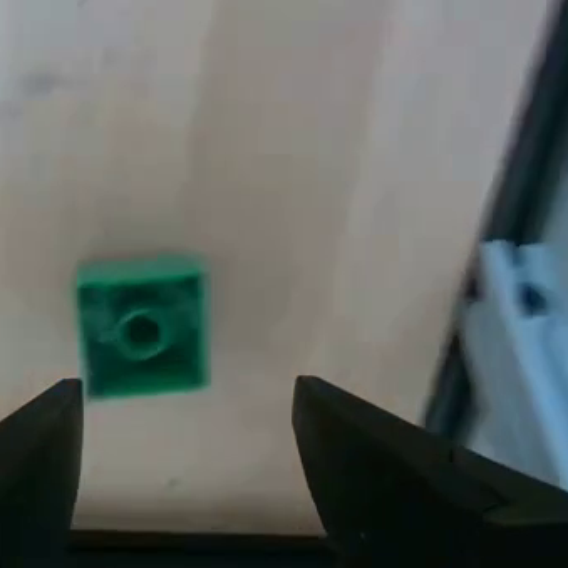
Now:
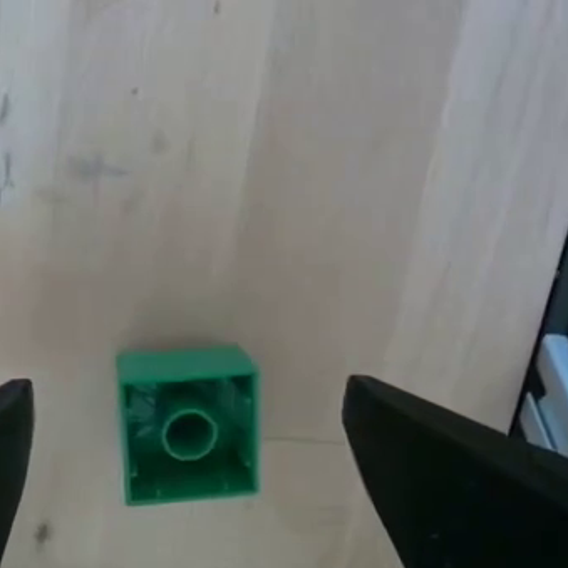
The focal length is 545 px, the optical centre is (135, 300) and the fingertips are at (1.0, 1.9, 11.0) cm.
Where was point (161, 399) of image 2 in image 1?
[117, 304]
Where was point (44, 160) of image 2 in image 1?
out of view
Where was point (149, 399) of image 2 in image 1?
[106, 304]
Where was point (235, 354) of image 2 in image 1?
[181, 259]
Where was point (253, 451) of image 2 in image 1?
[201, 349]
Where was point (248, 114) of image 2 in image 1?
[197, 27]
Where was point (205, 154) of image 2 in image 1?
[154, 70]
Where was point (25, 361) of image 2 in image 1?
out of view
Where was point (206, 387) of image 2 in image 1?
[158, 291]
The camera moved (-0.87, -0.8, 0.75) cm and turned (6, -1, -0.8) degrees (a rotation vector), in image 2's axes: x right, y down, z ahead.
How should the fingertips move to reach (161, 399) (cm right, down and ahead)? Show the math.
Match in image 1: (117, 304)
Lens distortion: small
Corrected for the turn = (117, 304) rotated by (-6, 1, 0.8) degrees = (126, 361)
Parallax in y = 361 - 399 = -38 px
Pixels from centre = 361 - 300 = 61 px
Depth = (focal length * move down - pixels from centre * move ahead) / parallax = (545 * (-0.8) - 61 * 0.75) / (-38) = (-436 - 45.75) / (-38) = -481.75 / (-38) = 12.7 cm
Right of the camera = (x - centre x) * depth / focal length = (161 - 135) * 12.7 / 545 = 0.6 cm
Down from the camera = (y - centre y) * depth / focal length = (399 - 300) * 12.7 / 545 = 2.3 cm
From the fingertips = (right, down, depth) - fingertips = (0.6, 2.3, 12.7) - (1.0, 1.9, 11.0) = (-0.4, 0.4, 1.7) cm
Would closing now pinch that exact spot? maybe
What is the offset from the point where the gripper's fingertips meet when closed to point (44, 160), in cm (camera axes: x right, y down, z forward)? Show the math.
Match in image 1: out of view, so can't triangulate
Depth ≈ 12.7 cm
Right of the camera = (x - centre x) * depth / focal length = (44 - 135) * 12.7 / 545 = -2.1 cm
Down from the camera = (y - centre y) * depth / focal length = (160 - 300) * 12.7 / 545 = -3.3 cm
From the fingertips = (right, down, depth) - fingertips = (-2.1, -3.3, 12.7) - (1.0, 1.9, 11.0) = (-3.1, -5.2, 1.7) cm
Would closing now pinch that exact spot? no
